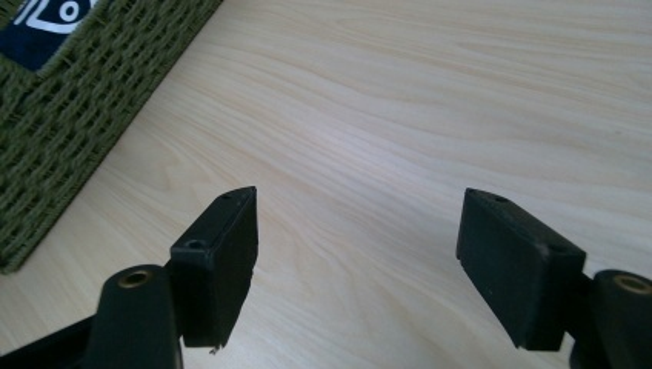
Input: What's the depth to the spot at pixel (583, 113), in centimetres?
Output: 18.0 cm
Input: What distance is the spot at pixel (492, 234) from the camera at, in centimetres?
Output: 8.3 cm
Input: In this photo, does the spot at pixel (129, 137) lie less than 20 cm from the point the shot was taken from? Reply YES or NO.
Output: NO
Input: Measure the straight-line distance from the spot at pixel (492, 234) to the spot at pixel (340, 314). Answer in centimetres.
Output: 12.0 cm
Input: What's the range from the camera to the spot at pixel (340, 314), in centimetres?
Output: 18.2 cm
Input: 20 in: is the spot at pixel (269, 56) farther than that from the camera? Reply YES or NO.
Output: NO
